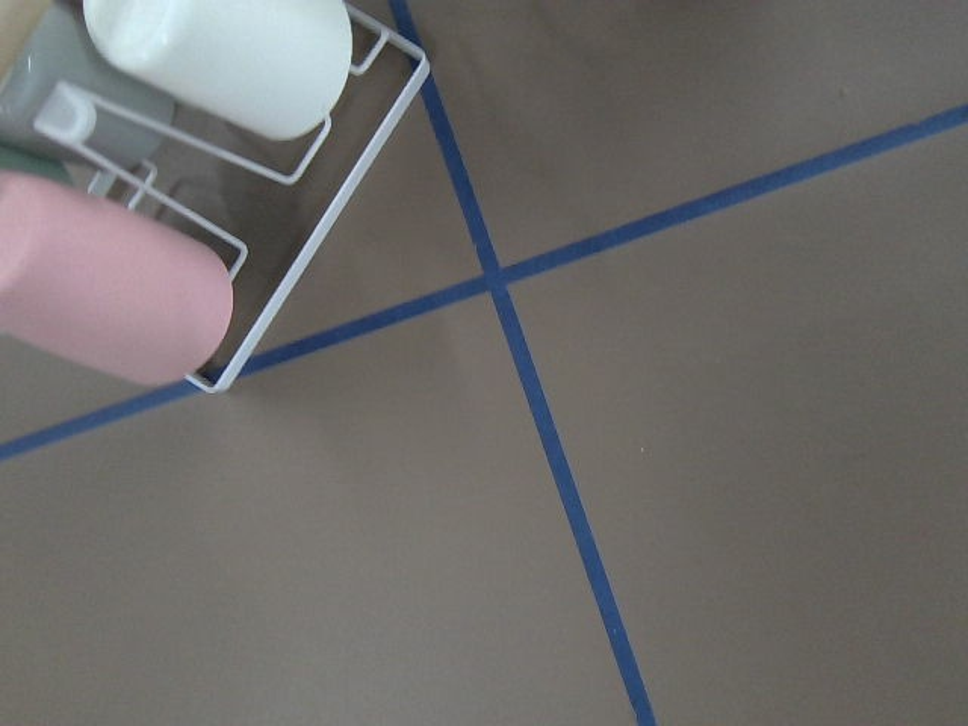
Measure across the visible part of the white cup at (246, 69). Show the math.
Physical size ≈ 8.9 cm
Opposite edges: (123, 69), (347, 69)
Apparent size = 347 - 123 = 224 px
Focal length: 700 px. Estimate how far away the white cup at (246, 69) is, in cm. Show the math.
Distance = focal length · physical size / apparent size = 700 · 8.9 / 224 = 27.8 cm
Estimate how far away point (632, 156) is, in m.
0.38
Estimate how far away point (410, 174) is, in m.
0.40
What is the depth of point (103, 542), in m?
0.42
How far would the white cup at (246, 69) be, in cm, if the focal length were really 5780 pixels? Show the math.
Distance = focal length · physical size / apparent size = 5780 · 8.9 / 224 = 229.7 cm
